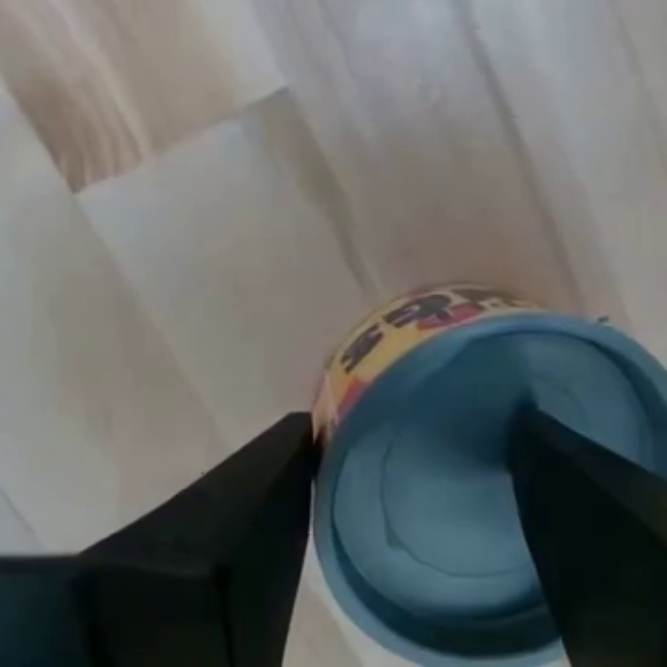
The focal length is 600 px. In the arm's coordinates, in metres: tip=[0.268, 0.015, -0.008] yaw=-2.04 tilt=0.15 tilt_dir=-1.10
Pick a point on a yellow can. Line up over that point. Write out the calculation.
Yellow can: at (503, 486)
Spot straight below the gripper: (416, 441)
Offset right in the image ≈ 0.014 m
Offset up in the image ≈ -0.005 m
Image right, in the arm's axes = (cos(yaw), sin(yaw)) = (cos(-2.04), sin(-2.04)) = (-0.452, -0.892)
Image up, in the arm's axes = (-sin(yaw), cos(yaw)) = (0.892, -0.452)
Move = offset right × image right + offset up × image up = 0.014 × (-0.452, -0.892) + (-0.005) × (0.892, -0.452) = (-0.011, -0.010) m
New position = tip + move = (0.268, 0.015) + (-0.011, -0.010) = (0.257, 0.005) m
Length of the move = √((-0.011)² + (-0.010)²) = 0.015 m
Lined up already (within 0.02 m)? 0.015 < 0.02, so yes
